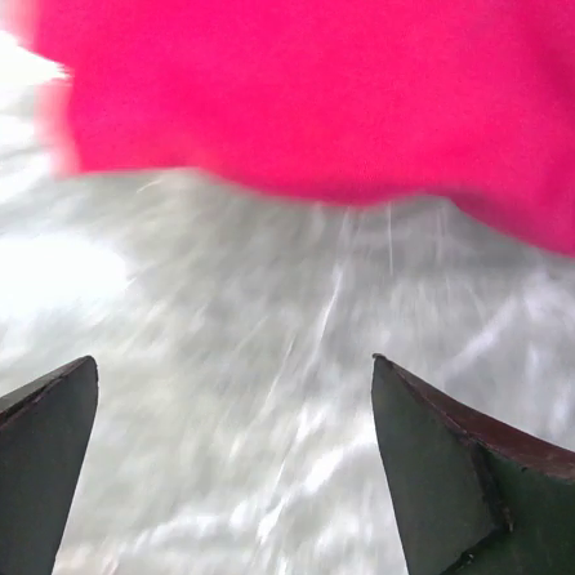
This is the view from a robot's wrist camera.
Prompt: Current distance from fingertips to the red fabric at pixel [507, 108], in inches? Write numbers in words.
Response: five inches

